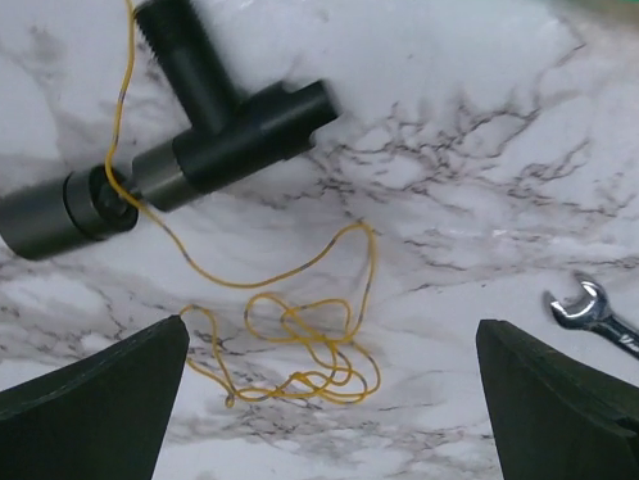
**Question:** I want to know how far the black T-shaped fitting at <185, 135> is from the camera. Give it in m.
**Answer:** That's 0.175 m.

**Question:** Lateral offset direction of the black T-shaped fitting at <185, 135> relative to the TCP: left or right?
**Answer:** Should be left.

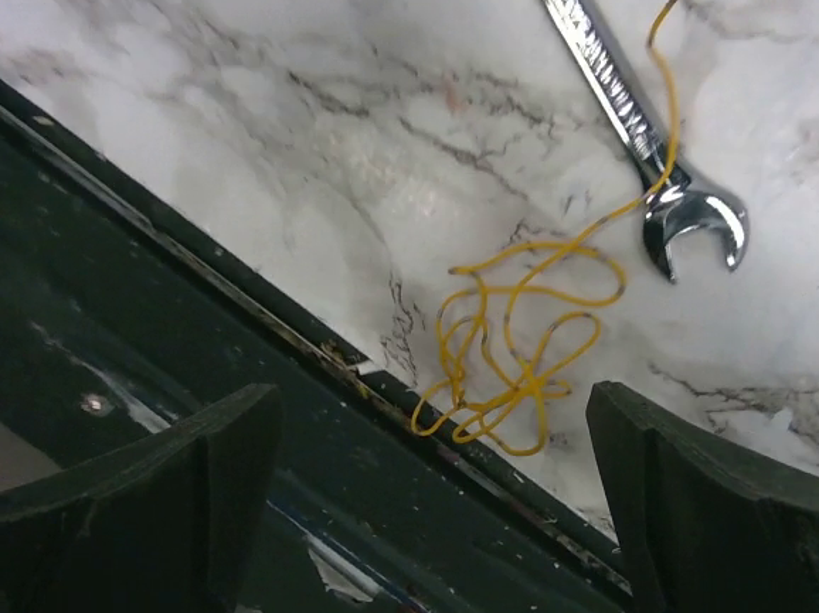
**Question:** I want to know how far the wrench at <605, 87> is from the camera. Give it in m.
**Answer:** That's 0.158 m.

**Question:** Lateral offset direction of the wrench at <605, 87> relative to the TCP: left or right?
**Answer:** Should be right.

